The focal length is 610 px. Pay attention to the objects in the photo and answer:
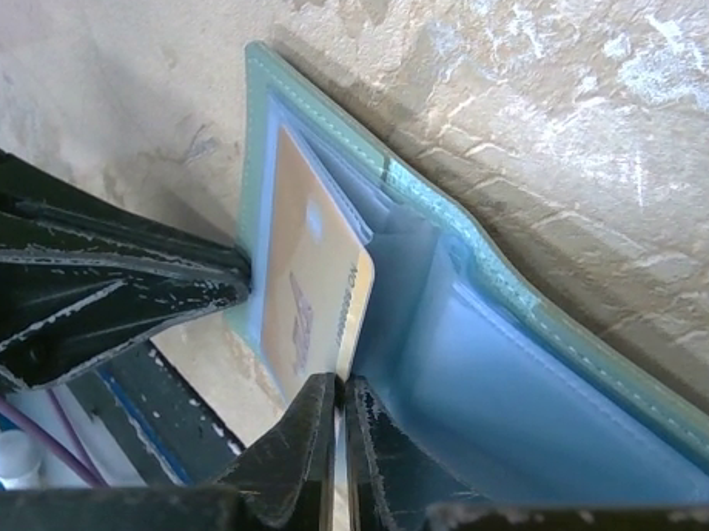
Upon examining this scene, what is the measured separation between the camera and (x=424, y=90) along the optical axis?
5.11 inches

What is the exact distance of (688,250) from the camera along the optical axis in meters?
0.10

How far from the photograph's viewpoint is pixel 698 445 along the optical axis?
0.309 ft

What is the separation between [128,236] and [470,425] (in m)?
0.11

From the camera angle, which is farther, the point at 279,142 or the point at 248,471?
the point at 279,142

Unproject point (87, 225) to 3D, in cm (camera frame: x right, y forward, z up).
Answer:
(-7.7, 17.5, 1.1)

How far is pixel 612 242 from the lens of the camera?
0.11 metres

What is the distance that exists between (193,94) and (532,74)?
125 millimetres

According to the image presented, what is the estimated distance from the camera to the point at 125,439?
35.9 cm

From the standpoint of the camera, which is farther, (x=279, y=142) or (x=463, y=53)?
(x=279, y=142)

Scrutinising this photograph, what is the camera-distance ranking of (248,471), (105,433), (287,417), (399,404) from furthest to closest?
(105,433)
(399,404)
(287,417)
(248,471)

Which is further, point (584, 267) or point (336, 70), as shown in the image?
point (336, 70)

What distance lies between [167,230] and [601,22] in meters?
0.13

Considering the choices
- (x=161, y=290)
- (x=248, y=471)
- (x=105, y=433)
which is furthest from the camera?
(x=105, y=433)

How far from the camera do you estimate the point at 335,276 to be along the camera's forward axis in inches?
5.49

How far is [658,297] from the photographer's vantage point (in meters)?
0.10

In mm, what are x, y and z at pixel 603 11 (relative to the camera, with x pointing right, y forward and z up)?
(39, 99, 40)

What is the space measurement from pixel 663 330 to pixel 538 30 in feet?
0.18

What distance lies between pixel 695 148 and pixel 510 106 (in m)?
0.03

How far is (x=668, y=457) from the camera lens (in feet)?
0.31

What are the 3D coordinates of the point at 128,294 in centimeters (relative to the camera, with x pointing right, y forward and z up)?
(-7.1, 18.8, -0.9)

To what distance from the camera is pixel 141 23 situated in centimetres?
21.4
